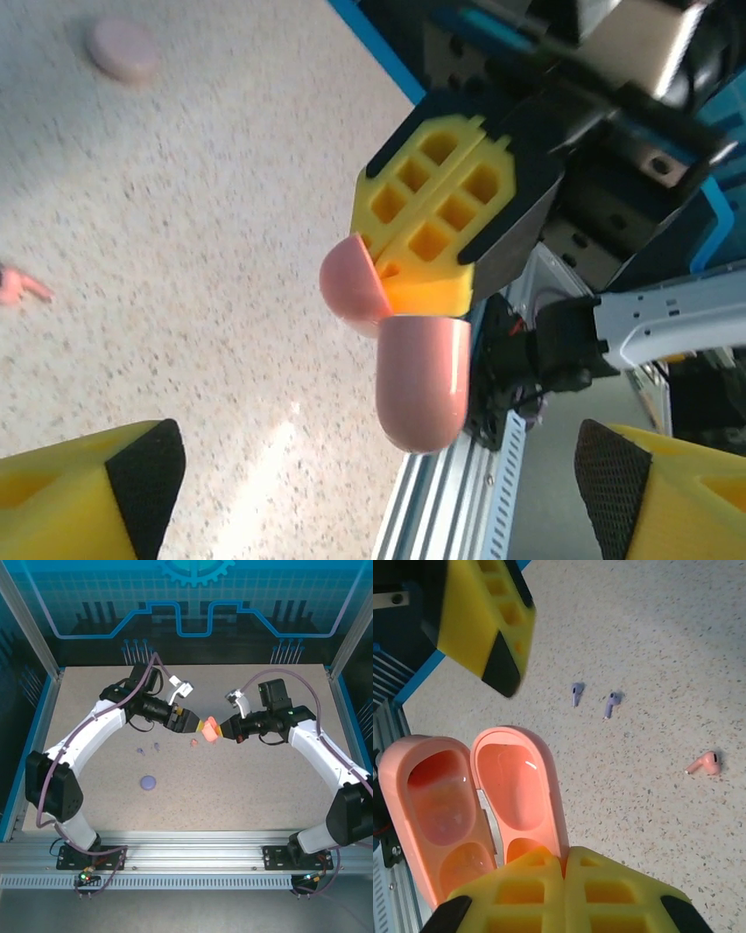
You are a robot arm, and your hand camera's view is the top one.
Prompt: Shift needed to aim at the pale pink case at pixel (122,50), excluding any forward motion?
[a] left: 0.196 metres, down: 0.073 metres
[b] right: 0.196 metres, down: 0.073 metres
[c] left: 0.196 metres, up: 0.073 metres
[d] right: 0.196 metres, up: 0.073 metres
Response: c

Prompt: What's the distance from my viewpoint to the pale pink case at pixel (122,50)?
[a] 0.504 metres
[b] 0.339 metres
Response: b

